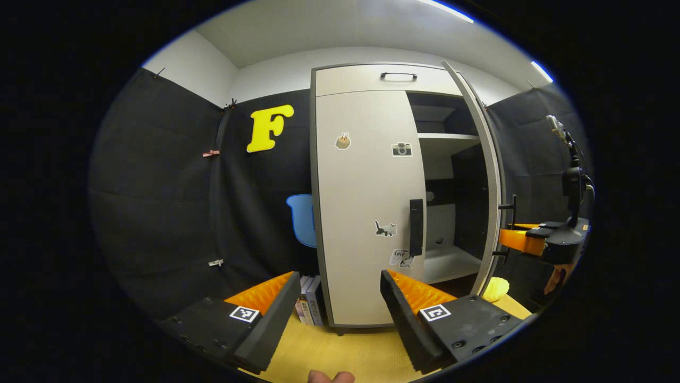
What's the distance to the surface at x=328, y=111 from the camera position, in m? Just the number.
0.414

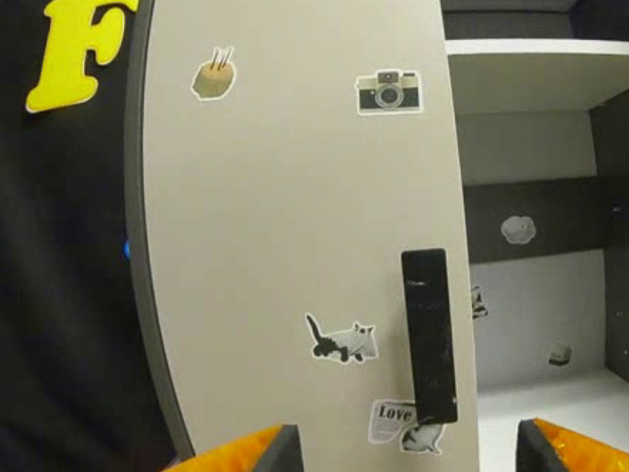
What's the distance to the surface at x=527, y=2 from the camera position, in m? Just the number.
0.538

